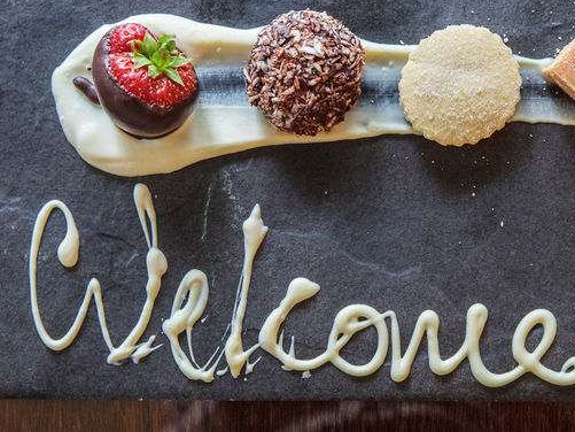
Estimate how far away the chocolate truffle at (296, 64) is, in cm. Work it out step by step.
Opposite edges: (306, 9), (306, 136)
Actual size ≈ 4.3 cm
Size in the image = 136 - 9 = 127 px
Focal length ≈ 1400 px
Depth = focal length × actual size / size in the image = 1400 × 4.3 / 127 = 47.4 cm
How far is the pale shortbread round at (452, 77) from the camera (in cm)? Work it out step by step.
Opposite edges: (398, 85), (522, 85)
Actual size ≈ 4.3 cm
Size in the image = 522 - 398 = 124 px
Depth = focal length × actual size / size in the image = 1400 × 4.3 / 124 = 48.5 cm
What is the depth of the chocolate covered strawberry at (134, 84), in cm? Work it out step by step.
Opposite edges: (142, 25), (142, 139)
Actual size ≈ 3.8 cm
Size in the image = 139 - 25 = 114 px
Depth = focal length × actual size / size in the image = 1400 × 3.8 / 114 = 46.7 cm
